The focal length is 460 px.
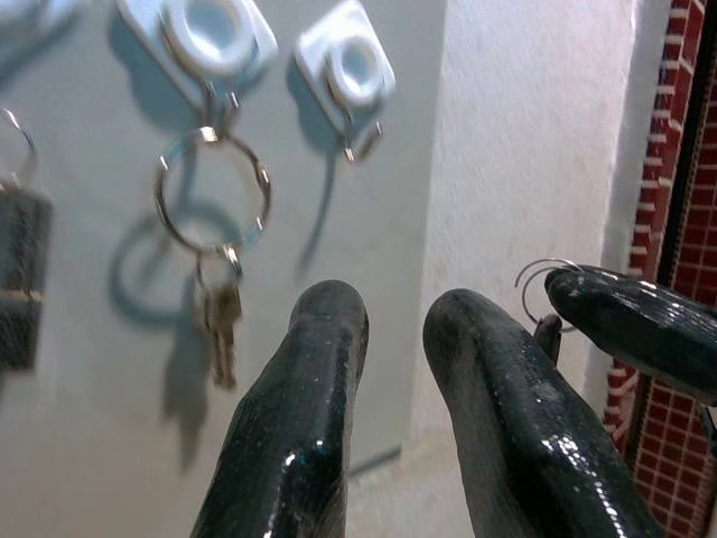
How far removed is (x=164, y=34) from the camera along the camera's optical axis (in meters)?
0.138

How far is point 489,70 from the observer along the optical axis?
9.83 inches

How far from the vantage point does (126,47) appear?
0.133 metres

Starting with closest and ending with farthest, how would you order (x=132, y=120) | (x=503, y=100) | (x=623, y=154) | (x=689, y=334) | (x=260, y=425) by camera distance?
(x=260, y=425), (x=132, y=120), (x=689, y=334), (x=503, y=100), (x=623, y=154)

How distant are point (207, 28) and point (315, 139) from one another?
0.054 meters

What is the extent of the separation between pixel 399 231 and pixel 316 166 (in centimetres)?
5.8

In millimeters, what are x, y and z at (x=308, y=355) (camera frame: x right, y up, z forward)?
(-8, -13, 68)

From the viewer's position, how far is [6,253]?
115mm

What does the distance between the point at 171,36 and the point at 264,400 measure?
126 millimetres

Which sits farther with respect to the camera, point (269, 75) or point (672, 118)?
point (672, 118)

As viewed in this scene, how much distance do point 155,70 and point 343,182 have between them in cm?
8.1

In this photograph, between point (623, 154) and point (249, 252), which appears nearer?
point (249, 252)

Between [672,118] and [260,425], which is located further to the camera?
[672,118]

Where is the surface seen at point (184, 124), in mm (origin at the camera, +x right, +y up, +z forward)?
(-57, 46, 146)

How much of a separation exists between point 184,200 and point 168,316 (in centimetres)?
4.0

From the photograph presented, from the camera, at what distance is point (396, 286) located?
0.227 m

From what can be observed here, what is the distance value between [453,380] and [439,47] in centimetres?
18.3

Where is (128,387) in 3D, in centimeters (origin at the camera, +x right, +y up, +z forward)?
(-7.7, -4.0, 14.9)

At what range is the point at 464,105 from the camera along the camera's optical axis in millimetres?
239

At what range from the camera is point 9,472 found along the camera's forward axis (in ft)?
0.435

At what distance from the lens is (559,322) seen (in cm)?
21.7

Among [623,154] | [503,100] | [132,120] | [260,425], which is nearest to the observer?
[260,425]

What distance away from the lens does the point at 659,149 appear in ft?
1.382
